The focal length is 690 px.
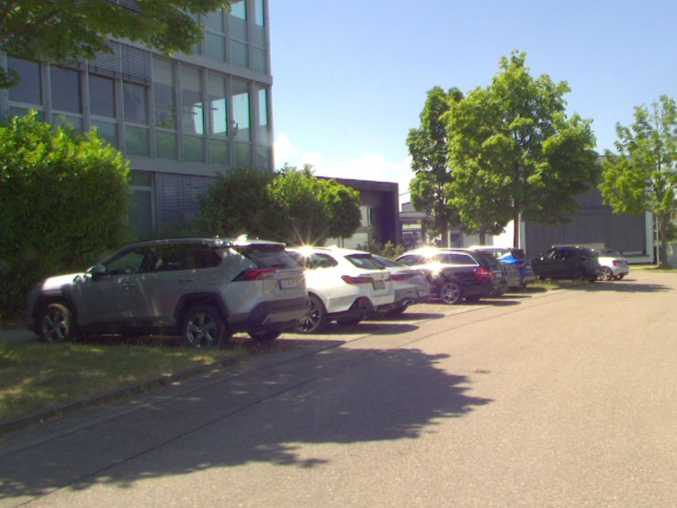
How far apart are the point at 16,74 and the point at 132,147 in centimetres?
1334

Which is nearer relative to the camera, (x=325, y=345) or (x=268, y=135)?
(x=325, y=345)

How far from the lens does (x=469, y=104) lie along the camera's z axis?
25571 millimetres

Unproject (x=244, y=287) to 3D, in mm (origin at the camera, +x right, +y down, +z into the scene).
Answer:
(-1296, 453, 10006)

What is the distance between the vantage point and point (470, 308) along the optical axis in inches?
679

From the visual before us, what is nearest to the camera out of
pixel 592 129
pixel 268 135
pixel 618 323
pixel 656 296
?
pixel 618 323

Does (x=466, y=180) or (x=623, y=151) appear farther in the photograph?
(x=623, y=151)

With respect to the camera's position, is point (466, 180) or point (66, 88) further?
point (466, 180)

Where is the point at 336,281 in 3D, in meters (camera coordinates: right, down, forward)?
(-0.01, 0.47, 12.28)

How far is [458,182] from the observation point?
28760mm

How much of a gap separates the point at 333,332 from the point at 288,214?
9412 mm

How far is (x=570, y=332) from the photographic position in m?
12.3

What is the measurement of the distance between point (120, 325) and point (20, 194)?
177 inches

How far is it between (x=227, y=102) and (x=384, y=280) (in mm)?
14664

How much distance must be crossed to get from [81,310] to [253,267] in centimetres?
300

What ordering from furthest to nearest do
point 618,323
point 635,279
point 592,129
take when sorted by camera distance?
point 635,279 > point 592,129 > point 618,323

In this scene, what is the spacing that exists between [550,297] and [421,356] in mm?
12456

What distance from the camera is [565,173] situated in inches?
966

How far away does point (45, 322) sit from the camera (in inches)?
453

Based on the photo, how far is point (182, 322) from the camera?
10.4 metres

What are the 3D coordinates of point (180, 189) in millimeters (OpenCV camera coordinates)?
(-5119, -2054, 23501)

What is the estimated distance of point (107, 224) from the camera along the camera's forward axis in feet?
51.2

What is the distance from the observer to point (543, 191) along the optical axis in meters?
25.4
